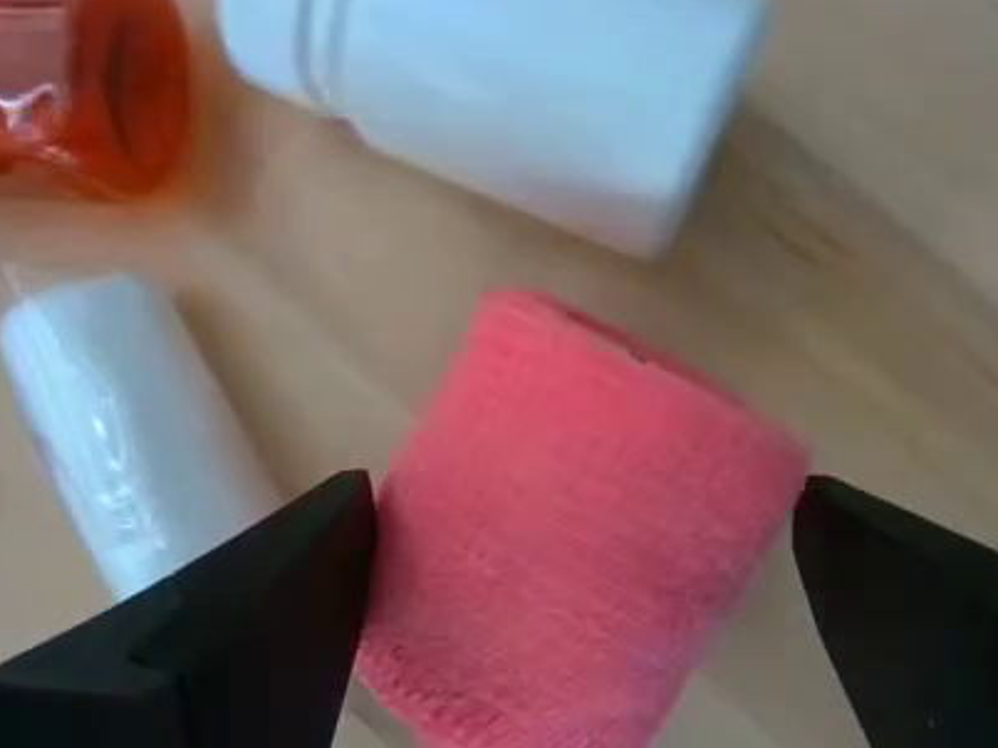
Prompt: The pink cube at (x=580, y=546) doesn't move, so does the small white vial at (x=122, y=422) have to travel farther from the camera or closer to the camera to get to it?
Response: Closer.

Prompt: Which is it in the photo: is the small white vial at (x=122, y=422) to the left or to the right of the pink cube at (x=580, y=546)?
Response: Left.

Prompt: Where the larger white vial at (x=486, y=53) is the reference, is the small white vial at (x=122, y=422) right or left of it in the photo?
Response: Left.

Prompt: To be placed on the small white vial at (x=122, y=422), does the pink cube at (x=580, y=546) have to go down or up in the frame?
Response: Up.

